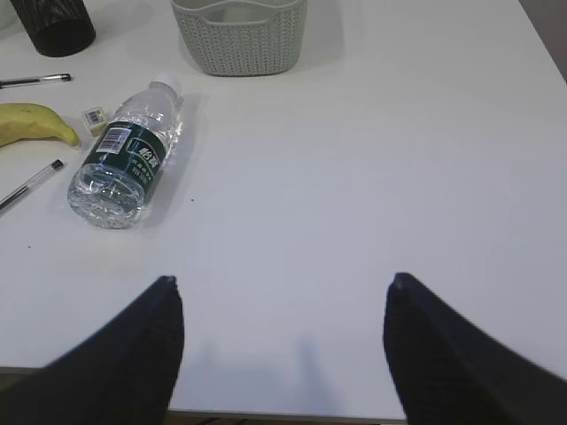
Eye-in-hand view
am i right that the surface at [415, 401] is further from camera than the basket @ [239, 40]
no
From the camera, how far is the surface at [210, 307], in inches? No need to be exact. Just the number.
14
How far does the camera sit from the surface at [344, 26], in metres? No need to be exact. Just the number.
0.59
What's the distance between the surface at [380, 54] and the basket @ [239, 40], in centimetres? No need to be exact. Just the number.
18
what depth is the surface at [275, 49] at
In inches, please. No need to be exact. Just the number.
19
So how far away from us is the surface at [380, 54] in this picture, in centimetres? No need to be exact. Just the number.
55
